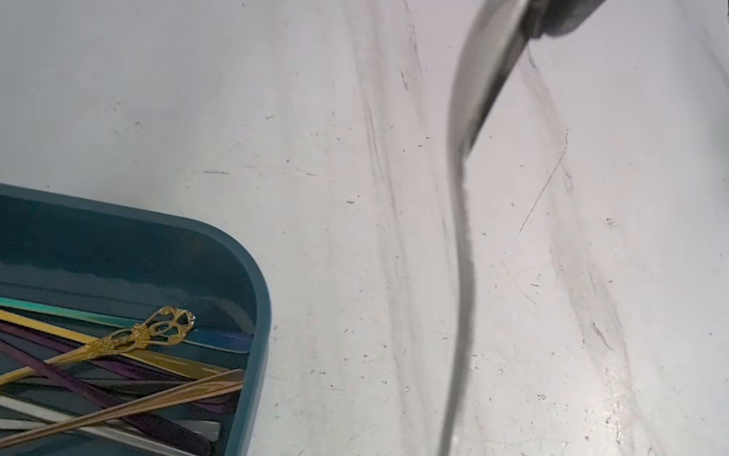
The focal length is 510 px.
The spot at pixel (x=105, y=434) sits 27.6 cm from the camera.
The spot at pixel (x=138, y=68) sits 38.8 cm from the camera.
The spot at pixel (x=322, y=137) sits 36.9 cm from the camera.
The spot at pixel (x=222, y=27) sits 40.7 cm from the camera.
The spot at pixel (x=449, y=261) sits 33.2 cm from the camera.
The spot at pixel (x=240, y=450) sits 24.9 cm from the camera.
